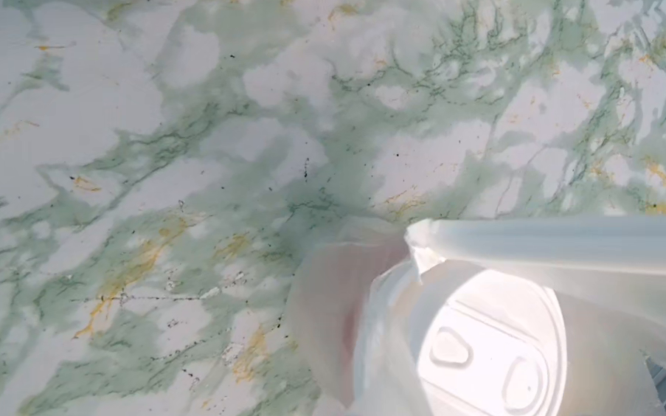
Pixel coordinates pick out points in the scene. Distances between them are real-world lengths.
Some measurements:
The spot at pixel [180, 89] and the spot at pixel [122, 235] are 8.5 cm apart.
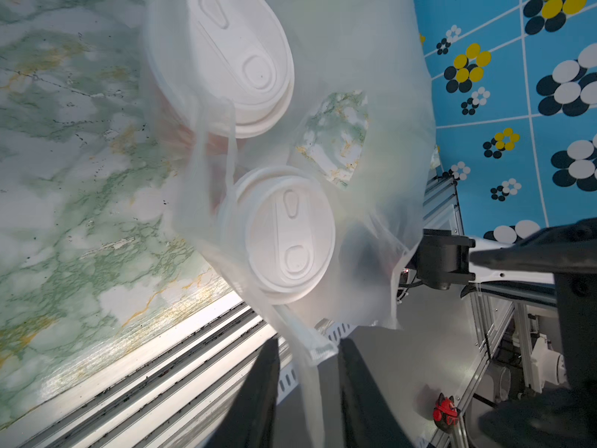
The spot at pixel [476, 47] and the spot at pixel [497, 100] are 12.1 cm apart.
